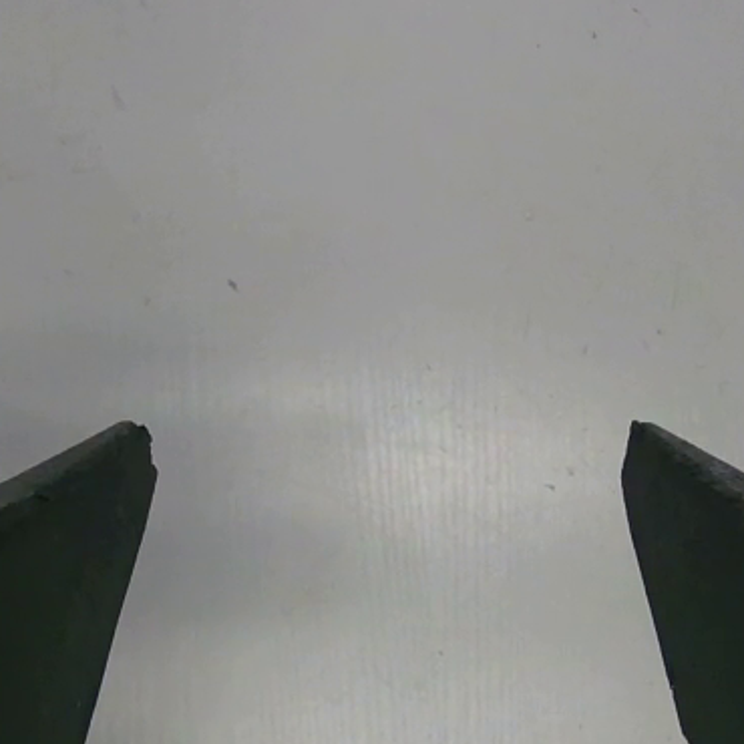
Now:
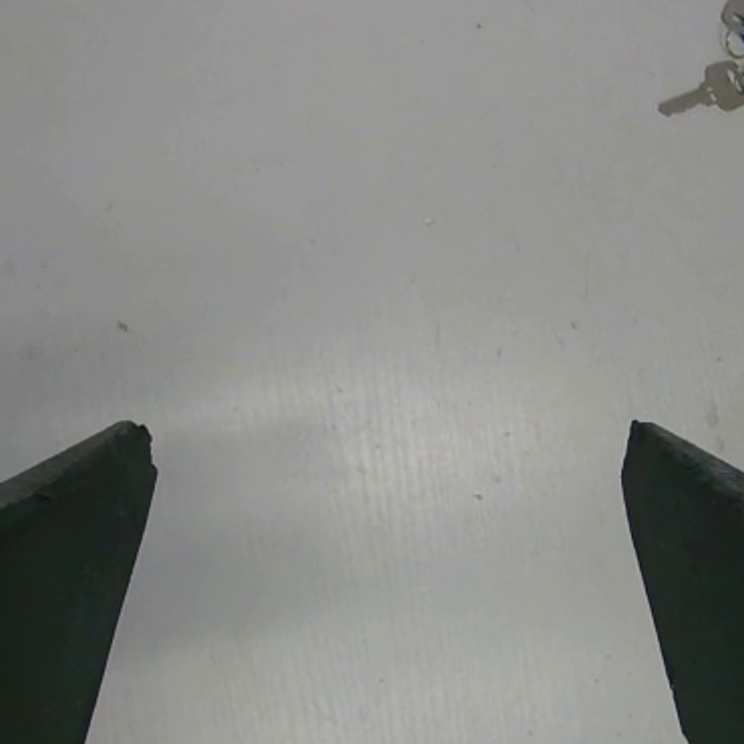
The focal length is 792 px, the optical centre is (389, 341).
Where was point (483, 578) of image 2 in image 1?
[548, 566]
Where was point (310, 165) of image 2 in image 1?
[421, 153]
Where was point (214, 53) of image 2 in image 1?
[342, 39]
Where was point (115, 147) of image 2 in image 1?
[243, 118]
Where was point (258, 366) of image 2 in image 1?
[354, 337]
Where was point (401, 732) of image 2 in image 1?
[454, 706]
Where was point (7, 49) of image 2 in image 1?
[154, 18]
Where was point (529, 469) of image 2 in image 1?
[603, 466]
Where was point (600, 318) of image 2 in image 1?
[686, 328]
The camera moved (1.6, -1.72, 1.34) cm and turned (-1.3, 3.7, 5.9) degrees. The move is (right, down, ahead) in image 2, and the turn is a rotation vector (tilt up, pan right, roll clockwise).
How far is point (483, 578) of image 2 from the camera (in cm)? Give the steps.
In image 1: (548, 566)
Lens distortion: small
Without the rotation = (548, 566) rotated by (1.3, -3.7, -5.9) degrees = (516, 530)
Disparity in y = 530 - 578 = -48 px
Pixels from centre = 530 - 341 = 189 px
Depth = (focal length * move down - pixels from centre * move ahead) / disparity = (792 * (-1.72) - 189 * 1.34) / (-48) = (-1362.24 - 253.26) / (-48) = -1615.5 / (-48) = 33.7 cm
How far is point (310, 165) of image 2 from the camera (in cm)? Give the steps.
In image 1: (421, 153)
Lens distortion: small
Without the rotation = (421, 153) rotated by (1.3, -3.7, -5.9) degrees = (349, 134)
Disparity in x = 349 - 310 = 39 px
Pixels from centre = 349 - 389 = -40 px
Depth = (focal length * move right - pixels from centre * move ahead) / disparity = (792 * 1.6 - (-40) * 1.34) / 39 = (1267.2 - (-53.6)) / 39 = 1320.8 / 39 = 33.9 cm
